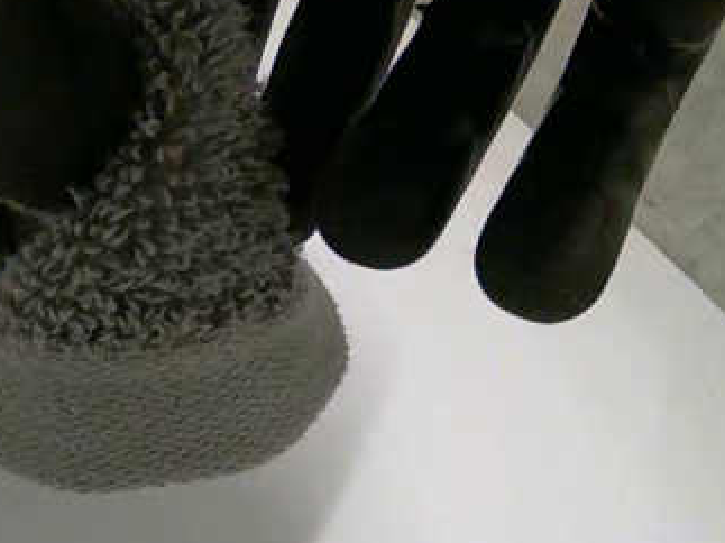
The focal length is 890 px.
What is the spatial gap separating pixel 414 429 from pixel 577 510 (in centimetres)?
7.2

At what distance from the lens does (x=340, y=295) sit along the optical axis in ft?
0.92

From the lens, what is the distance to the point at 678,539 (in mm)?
327

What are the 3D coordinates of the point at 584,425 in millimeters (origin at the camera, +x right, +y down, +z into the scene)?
(81, 57, 334)

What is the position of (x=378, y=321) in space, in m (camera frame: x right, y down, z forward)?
(0.004, 0.016, 0.282)

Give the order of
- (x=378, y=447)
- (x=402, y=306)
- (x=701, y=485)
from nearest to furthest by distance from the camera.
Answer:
(x=378, y=447), (x=402, y=306), (x=701, y=485)

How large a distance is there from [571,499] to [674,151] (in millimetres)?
391

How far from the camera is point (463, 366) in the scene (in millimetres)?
301

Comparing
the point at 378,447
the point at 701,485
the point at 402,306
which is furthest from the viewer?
the point at 701,485

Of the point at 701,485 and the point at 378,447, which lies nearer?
the point at 378,447

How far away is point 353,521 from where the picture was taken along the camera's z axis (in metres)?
0.21

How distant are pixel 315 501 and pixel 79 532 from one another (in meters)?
0.06

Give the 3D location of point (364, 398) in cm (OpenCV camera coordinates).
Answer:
(0.0, 3.5, 24.8)

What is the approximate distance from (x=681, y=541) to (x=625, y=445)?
1.60 inches

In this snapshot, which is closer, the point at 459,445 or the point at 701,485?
the point at 459,445

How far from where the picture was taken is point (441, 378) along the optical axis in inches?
11.22

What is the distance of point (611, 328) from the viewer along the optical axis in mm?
436

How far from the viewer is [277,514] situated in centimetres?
19.3

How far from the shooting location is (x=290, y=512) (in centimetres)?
19.6

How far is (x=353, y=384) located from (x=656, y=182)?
44.2 cm

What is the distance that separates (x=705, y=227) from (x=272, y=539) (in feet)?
1.70

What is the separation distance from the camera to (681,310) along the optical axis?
0.56 m
